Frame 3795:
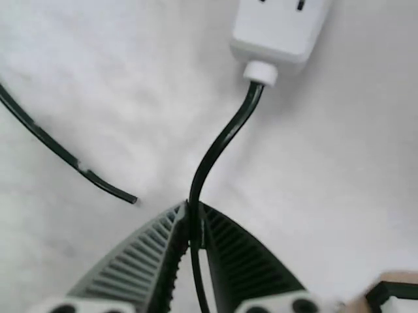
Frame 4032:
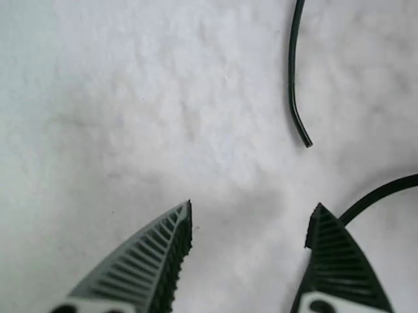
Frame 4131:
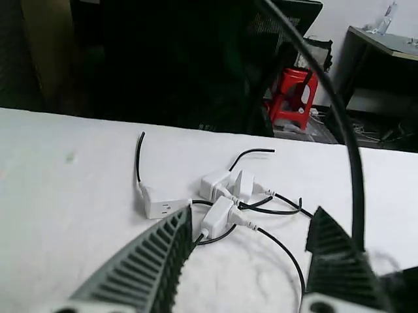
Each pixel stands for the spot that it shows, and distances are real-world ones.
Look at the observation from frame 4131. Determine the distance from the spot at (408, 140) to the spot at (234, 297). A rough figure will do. 179 cm.
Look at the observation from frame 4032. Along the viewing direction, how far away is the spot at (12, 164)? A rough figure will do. 16 cm.
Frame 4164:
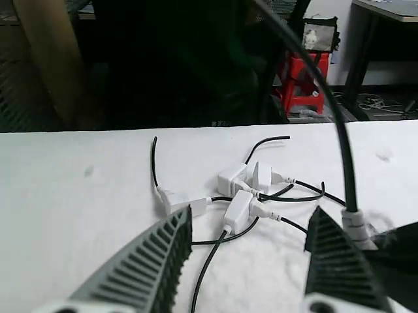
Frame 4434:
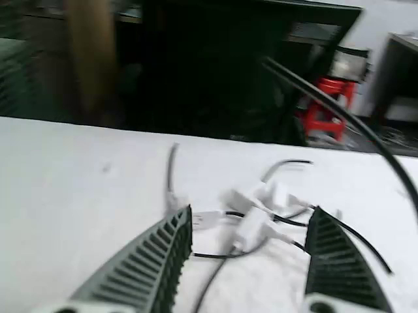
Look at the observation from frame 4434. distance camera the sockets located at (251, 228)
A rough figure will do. 32 cm.
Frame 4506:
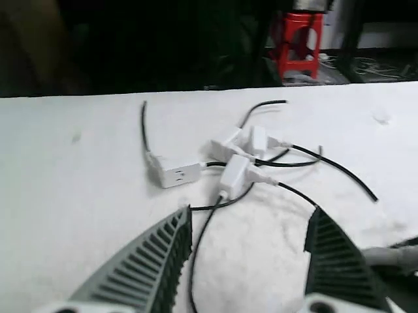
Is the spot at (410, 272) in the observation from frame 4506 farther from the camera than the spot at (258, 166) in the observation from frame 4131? No.
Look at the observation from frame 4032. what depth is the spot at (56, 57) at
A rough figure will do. 16 cm.
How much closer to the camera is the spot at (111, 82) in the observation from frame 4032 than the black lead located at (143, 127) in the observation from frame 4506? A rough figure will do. 24 cm.
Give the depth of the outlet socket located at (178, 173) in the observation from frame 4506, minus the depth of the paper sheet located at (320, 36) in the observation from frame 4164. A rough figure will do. -108 cm.
